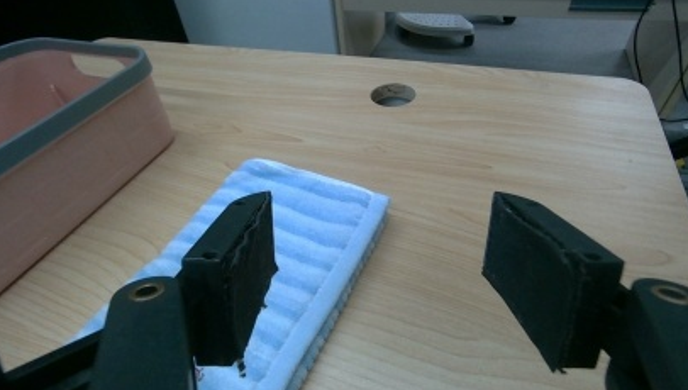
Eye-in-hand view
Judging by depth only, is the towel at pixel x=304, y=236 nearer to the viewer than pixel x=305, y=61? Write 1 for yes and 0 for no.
1
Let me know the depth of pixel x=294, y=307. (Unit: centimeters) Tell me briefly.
The picture puts pixel x=294, y=307 at a depth of 21.3 centimetres.
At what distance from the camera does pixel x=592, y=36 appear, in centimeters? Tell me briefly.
The picture puts pixel x=592, y=36 at a depth of 167.9 centimetres.
